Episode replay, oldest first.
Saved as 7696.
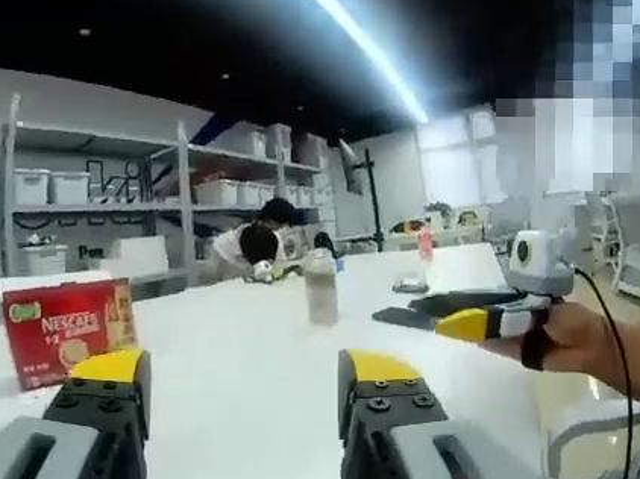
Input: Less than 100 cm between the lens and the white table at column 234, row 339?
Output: Yes
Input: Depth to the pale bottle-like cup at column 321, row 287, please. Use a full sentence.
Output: From where the picture was taken, the pale bottle-like cup at column 321, row 287 is about 72.0 cm away.
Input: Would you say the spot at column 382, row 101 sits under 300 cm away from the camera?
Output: No
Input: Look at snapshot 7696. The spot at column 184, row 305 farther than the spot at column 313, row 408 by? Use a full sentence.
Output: The range offset of the spot at column 184, row 305 beyond the spot at column 313, row 408 is 64.3 cm.
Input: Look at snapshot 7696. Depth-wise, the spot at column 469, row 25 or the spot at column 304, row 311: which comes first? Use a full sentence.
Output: Measured from the camera, the closer of the spot at column 469, row 25 and the spot at column 304, row 311 is the spot at column 304, row 311.
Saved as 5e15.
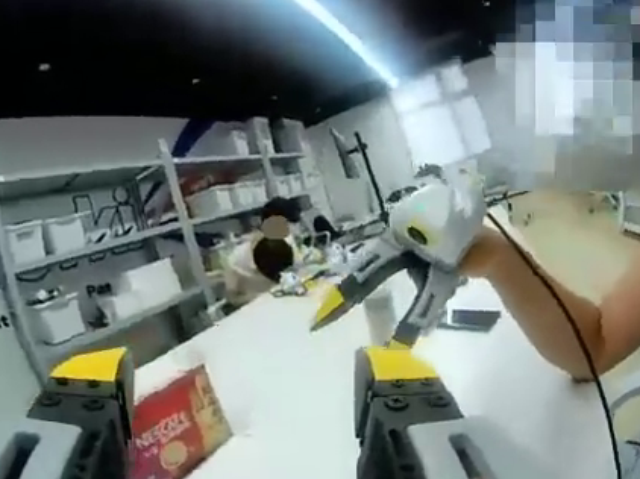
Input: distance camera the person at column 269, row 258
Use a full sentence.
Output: The person at column 269, row 258 is at a depth of 175.4 cm.
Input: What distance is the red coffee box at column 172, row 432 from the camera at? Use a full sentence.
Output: The image puts the red coffee box at column 172, row 432 at a depth of 39.7 cm.
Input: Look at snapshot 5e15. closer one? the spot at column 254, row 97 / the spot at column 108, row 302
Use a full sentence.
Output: In the depth comparison of the spot at column 254, row 97 and the spot at column 108, row 302, the closer one is the spot at column 108, row 302.
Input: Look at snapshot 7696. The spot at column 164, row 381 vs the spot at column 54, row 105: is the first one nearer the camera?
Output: Yes
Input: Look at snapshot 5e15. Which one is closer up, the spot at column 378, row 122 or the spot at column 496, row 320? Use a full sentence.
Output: From the camera's viewpoint, the closer of the spot at column 378, row 122 and the spot at column 496, row 320 is the spot at column 496, row 320.
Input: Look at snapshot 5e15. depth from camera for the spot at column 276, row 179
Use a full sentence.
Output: Along the camera's viewing axis, the spot at column 276, row 179 is 404.2 cm out.
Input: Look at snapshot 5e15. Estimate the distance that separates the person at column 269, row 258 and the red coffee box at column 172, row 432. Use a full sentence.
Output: distance from the person at column 269, row 258 to the red coffee box at column 172, row 432 is roughly 137.5 cm
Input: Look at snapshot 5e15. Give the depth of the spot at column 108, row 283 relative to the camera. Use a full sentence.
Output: Relative to the camera, the spot at column 108, row 283 sits at a depth of 230.5 cm.
